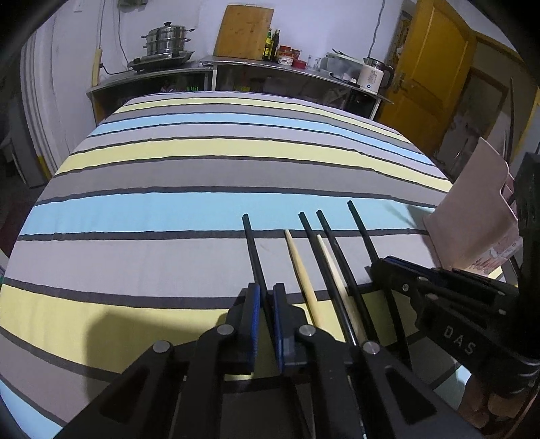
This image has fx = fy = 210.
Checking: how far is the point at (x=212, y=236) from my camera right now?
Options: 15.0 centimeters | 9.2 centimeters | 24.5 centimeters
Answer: 15.0 centimeters
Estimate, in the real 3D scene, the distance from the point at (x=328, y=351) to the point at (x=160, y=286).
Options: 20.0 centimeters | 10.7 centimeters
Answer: 10.7 centimeters
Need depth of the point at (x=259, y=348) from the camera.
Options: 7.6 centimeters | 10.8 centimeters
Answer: 10.8 centimeters
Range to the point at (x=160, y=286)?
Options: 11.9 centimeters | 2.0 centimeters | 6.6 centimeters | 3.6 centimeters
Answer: 11.9 centimeters
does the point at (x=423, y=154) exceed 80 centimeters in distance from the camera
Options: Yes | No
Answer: No
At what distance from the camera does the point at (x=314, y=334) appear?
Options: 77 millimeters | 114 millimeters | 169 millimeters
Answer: 77 millimeters
